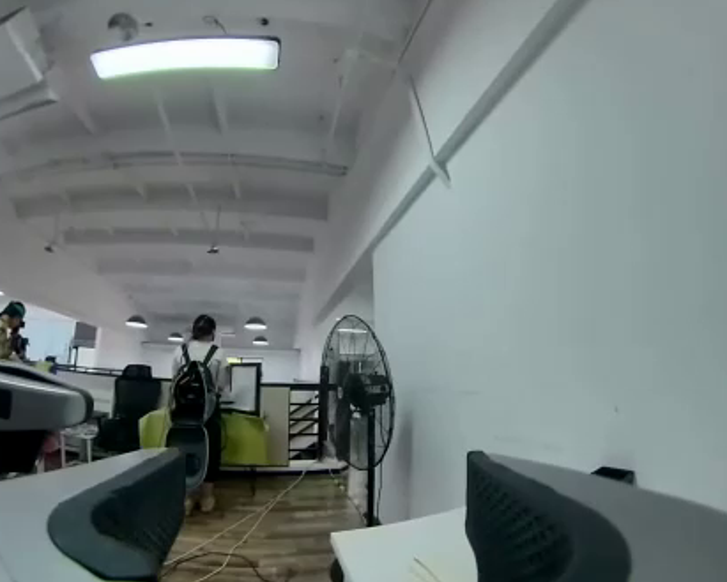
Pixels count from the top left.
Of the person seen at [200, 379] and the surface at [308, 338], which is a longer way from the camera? surface at [308, 338]
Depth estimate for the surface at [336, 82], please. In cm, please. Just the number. 217.3
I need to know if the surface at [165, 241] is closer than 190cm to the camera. no
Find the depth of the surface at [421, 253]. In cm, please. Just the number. 157.5
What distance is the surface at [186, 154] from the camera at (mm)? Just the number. 2535
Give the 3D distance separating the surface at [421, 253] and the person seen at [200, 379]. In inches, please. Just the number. 66.5
